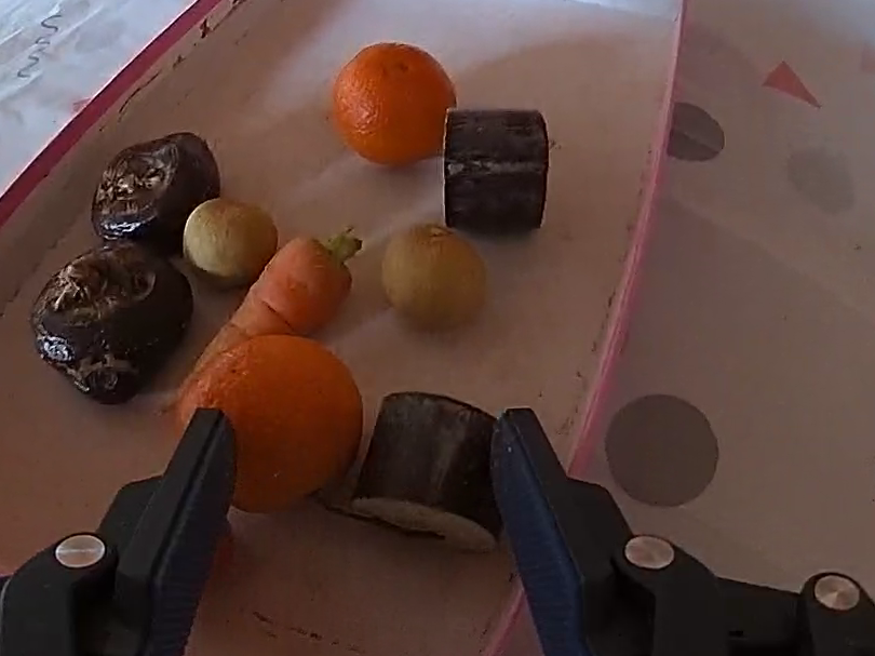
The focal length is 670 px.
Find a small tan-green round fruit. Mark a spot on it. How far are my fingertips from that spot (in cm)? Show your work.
Where the fingertips would meet: at (365, 430), depth ≈ 12.9 cm
Small tan-green round fruit: at (432, 275), depth ≈ 16.4 cm
Ahead = object depth − fingertip depth = 16.4 − 12.9 = 3.5 cm
Right of the fingertips ≈ 1.7 cm
Down from the fingertips ≈ -3.0 cm
Straight-line distance = √(ahead² + right² + down²) = √(3.5² + 1.7² + (-3.0)²) = 4.9 cm
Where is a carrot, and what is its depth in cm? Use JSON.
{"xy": [300, 290], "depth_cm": 16.8}
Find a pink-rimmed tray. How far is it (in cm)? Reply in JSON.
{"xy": [342, 645], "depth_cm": 12.8}
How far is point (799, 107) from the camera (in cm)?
21.7
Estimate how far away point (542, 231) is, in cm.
19.2
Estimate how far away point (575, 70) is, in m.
0.24
